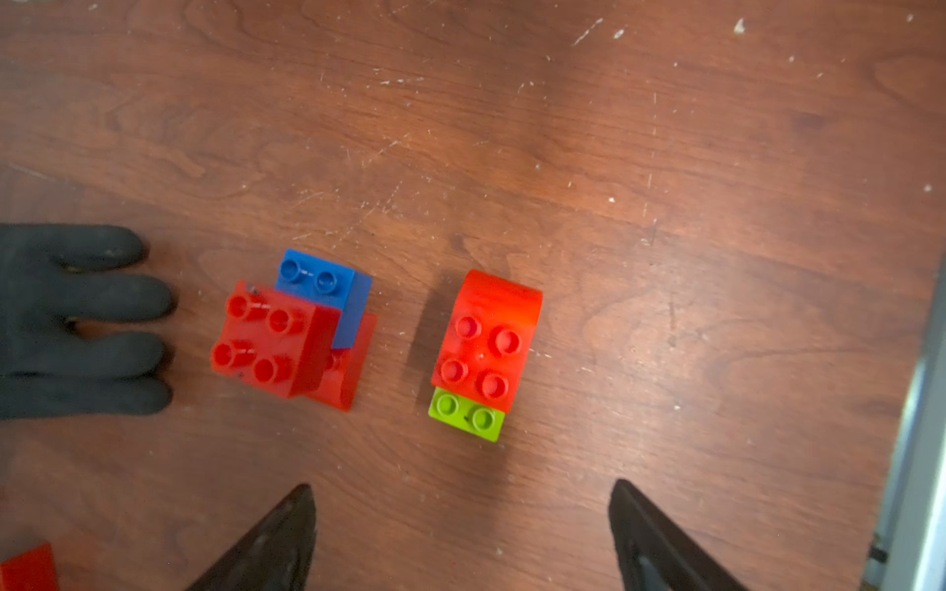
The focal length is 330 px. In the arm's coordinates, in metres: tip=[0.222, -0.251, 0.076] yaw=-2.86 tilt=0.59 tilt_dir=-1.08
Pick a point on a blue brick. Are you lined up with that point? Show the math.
Blue brick: pixel (313, 279)
Spot straight below the gripper: (482, 439)
Error right in the image ~ -0.065 m
Error up in the image ~ 0.063 m
Image right, in the arm's axes = (cos(yaw), sin(yaw)) = (cos(-2.86), sin(-2.86)) = (-0.961, -0.278)
Image up, in the arm's axes = (-sin(yaw), cos(yaw)) = (0.278, -0.961)
Move = error right * image right + error up * image up = -0.065 * (-0.961, -0.278) + 0.063 * (0.278, -0.961) = (0.080, -0.042) m
New position = tip + move = (0.222, -0.251) + (0.080, -0.042) = (0.302, -0.293) m
Distance to move = sqrt(0.080**2 + (-0.042)**2) = 0.090 m
Lined up (within 0.02 m)? 0.090 >= 0.02, so no
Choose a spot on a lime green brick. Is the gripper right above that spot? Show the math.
Lime green brick: pixel (455, 409)
Spot straight below the gripper: (482, 439)
Error right in the image ~ -0.011 m
Error up in the image ~ 0.012 m
Image right, in the arm's axes = (cos(yaw), sin(yaw)) = (cos(-2.86), sin(-2.86)) = (-0.961, -0.278)
Image up, in the arm's axes = (-sin(yaw), cos(yaw)) = (0.278, -0.961)
Move = error right * image right + error up * image up = -0.011 * (-0.961, -0.278) + 0.012 * (0.278, -0.961) = (0.014, -0.008) m
New position = tip + move = (0.222, -0.251) + (0.014, -0.008) = (0.236, -0.259) m
Distance to move = sqrt(0.014**2 + (-0.008)**2) = 0.016 m
Lined up (within 0.02 m)? 0.016 < 0.02, so yes
